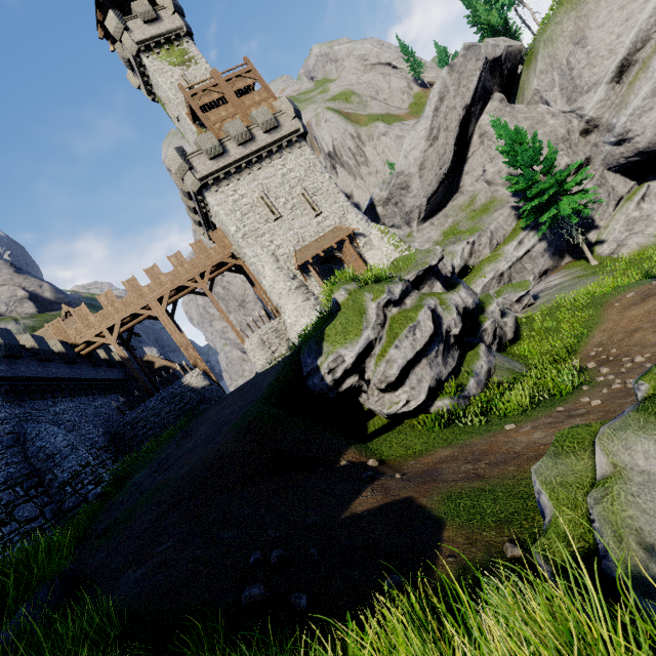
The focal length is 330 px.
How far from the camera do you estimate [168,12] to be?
30.2m

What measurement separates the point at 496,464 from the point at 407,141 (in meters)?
33.1

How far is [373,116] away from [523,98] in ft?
91.4

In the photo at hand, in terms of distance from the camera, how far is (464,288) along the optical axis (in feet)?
56.3

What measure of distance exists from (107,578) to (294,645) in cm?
494

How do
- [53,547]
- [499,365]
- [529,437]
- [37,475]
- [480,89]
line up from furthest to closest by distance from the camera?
[480,89], [37,475], [499,365], [529,437], [53,547]

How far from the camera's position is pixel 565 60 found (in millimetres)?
27859

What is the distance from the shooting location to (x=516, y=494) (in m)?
5.88

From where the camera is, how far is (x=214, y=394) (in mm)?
25469

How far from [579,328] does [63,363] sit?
32.0 meters

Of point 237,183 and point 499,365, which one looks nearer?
point 499,365

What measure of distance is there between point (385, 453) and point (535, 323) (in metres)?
14.0

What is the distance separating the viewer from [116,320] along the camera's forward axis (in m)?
25.6

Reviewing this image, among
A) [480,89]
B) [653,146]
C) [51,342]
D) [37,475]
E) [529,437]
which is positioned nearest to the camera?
[529,437]

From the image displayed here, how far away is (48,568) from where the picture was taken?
6.16 meters

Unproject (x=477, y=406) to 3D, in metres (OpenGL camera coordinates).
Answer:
(5.26, -2.76, -11.56)

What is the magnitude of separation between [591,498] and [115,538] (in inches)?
399

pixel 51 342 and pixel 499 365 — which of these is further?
pixel 51 342

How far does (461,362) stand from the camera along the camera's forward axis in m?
13.8

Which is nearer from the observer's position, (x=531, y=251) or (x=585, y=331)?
(x=585, y=331)

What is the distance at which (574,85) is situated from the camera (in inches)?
1081

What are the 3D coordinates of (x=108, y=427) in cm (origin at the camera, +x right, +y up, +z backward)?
(-1614, -734, -2408)

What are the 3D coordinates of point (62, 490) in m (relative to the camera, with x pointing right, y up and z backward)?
(-12.56, -7.67, -15.48)
